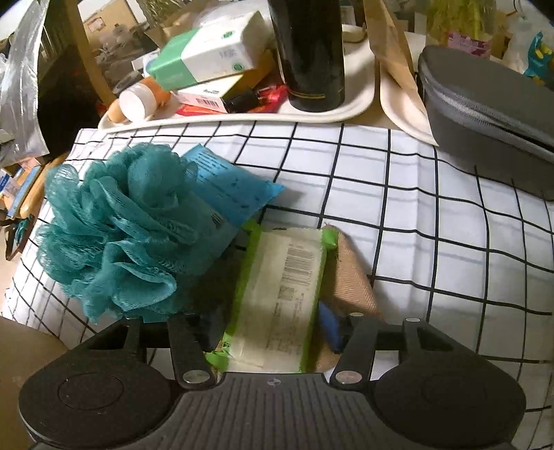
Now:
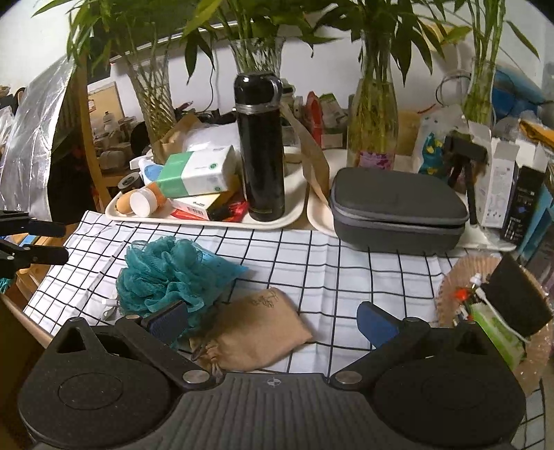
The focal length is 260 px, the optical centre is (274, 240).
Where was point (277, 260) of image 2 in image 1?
[336, 174]
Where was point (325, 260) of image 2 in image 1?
[417, 180]
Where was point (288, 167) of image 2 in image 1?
[346, 47]
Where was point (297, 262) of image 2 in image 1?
[369, 180]
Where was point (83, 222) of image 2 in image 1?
[77, 143]
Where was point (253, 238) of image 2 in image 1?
[295, 136]
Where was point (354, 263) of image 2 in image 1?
[460, 192]
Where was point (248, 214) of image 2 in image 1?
[287, 101]
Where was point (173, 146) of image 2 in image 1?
[178, 28]
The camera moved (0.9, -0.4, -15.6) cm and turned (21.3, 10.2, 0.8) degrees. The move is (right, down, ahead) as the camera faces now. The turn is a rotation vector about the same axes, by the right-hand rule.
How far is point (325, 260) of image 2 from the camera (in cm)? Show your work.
In image 1: (417, 180)
Lens distortion: too large to triangulate
Estimated depth ≈ 37.0 cm
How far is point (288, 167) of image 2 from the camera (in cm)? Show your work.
In image 1: (346, 47)
Lens distortion: too large to triangulate
Estimated depth ≈ 58.7 cm
